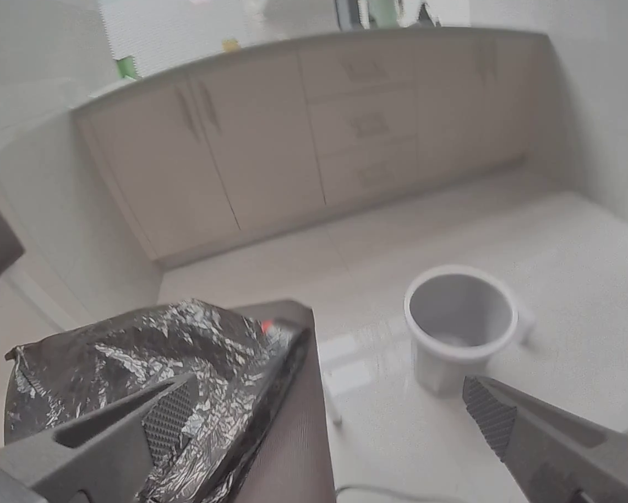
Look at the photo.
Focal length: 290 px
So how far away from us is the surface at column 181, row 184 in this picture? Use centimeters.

99.9 cm

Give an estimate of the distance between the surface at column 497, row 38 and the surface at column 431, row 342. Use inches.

51.3 in

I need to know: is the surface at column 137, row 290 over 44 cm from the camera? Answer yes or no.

yes

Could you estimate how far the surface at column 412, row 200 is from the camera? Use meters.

1.354 m

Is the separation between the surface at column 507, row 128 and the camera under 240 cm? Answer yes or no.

yes

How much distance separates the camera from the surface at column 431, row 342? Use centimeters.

49.1 cm

